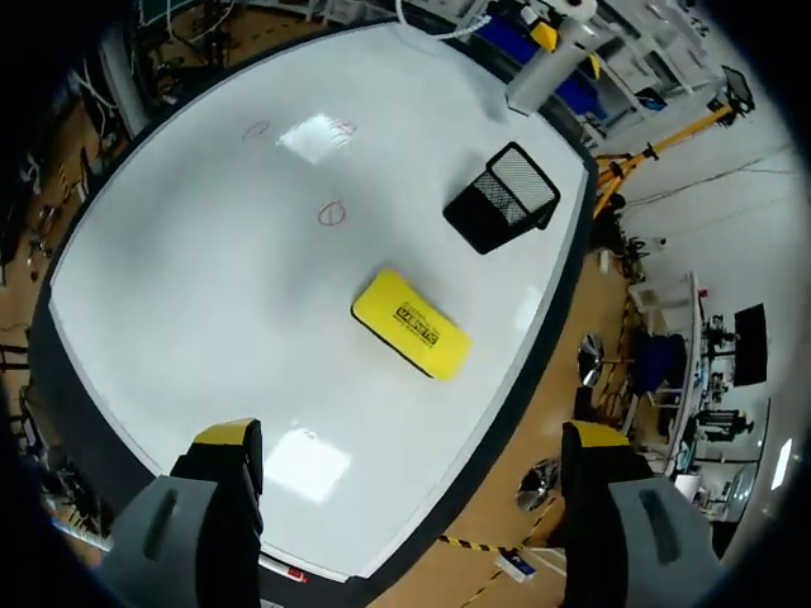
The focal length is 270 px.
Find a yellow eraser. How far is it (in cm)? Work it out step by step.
Pixel: (389, 307)
Edges: (367, 288), (461, 366)
Size in the image = √((461 - 367)² + (366 - 288)²) = 122 px
Physical size ≈ 11.1 cm
Distance from the camera = focal length × physical size / size in the image = 270 × 11.1 / 122 = 24.6 cm
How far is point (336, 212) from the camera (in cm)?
24.9
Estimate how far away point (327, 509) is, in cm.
20.4
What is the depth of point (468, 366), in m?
0.277
